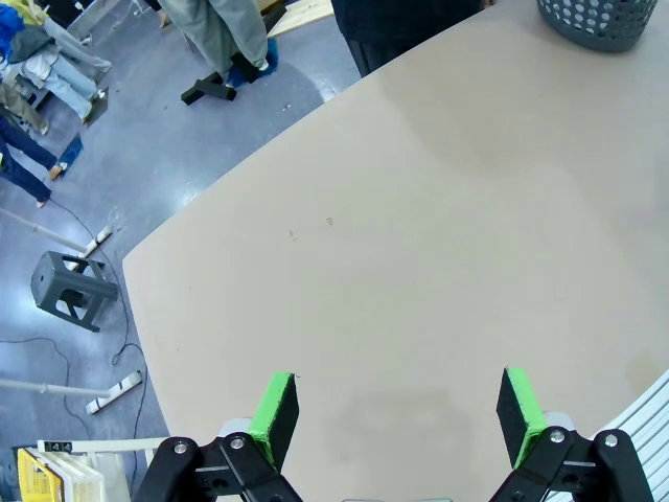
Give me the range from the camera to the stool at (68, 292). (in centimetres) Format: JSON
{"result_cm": 165.9}

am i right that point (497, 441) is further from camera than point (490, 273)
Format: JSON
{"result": false}

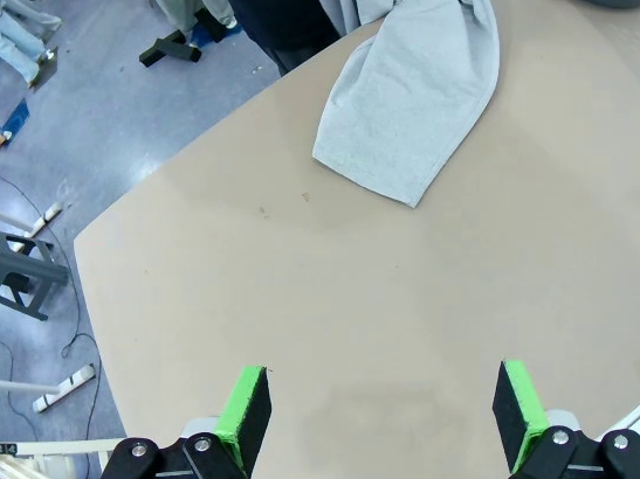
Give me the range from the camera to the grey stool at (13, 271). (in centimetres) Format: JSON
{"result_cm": 152.6}

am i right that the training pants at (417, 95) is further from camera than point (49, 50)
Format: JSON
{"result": false}

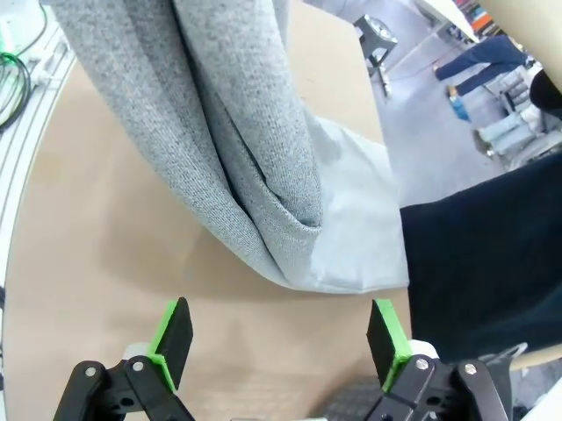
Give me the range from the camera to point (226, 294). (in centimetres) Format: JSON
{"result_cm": 36.6}

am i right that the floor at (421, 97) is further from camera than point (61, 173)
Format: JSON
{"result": true}

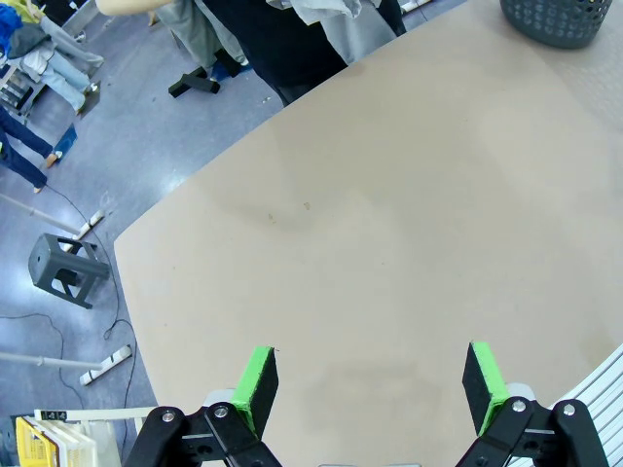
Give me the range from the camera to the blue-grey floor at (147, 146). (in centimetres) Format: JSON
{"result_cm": 196.4}

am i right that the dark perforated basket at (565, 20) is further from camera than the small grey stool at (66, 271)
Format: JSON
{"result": false}

